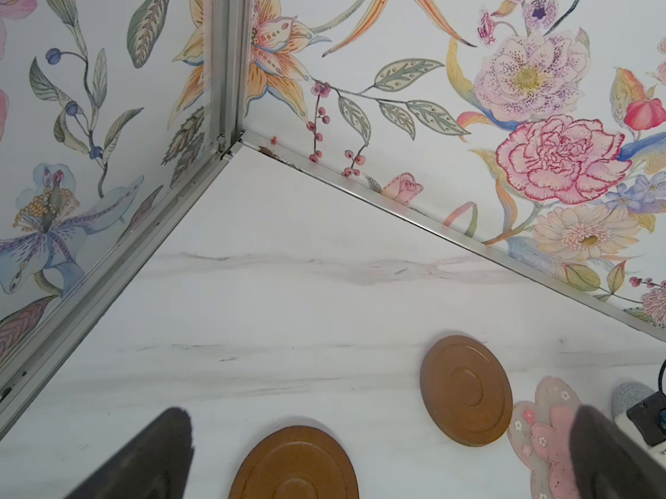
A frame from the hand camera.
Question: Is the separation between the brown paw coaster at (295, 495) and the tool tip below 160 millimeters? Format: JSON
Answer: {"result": false}

